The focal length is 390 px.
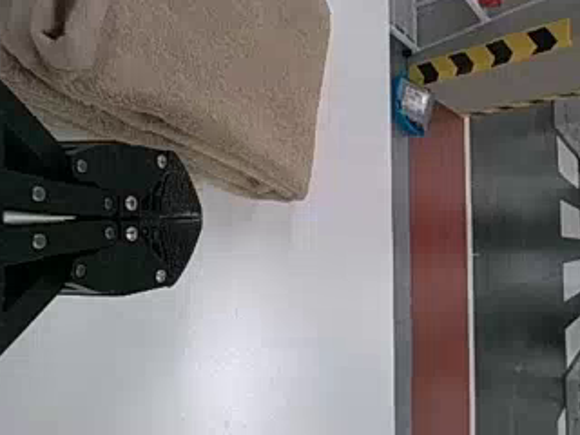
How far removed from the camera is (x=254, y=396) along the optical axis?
31.1 cm

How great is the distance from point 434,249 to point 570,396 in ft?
14.809

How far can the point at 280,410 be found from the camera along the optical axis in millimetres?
329

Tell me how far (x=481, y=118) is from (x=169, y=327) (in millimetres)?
3397

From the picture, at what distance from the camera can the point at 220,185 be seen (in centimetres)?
29.5

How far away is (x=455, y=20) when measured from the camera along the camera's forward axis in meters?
1.930

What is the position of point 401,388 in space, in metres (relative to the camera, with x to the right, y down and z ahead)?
(0.639, 0.980, 2.192)

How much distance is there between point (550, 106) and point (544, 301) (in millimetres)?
2792

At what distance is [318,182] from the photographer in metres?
0.367

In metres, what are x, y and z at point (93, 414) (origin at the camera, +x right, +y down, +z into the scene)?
(-0.109, 0.110, 0.232)

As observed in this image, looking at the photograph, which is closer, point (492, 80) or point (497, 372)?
point (492, 80)

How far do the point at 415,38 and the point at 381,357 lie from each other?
2.087m

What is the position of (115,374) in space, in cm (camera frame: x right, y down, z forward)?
(-10.2, 9.2, 24.2)

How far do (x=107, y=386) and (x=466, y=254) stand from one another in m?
2.875

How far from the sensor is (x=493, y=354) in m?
3.075

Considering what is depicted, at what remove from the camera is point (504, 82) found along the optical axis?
6.814 ft

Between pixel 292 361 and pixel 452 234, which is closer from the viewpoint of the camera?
pixel 292 361

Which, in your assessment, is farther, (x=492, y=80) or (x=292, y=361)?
(x=492, y=80)

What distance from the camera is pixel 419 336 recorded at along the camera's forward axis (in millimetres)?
2311

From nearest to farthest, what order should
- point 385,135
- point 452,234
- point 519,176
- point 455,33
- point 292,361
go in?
point 292,361 < point 385,135 < point 455,33 < point 452,234 < point 519,176

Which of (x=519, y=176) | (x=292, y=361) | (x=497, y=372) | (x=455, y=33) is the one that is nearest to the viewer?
(x=292, y=361)

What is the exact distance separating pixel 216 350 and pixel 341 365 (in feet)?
0.486

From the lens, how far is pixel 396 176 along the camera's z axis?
214.3 cm
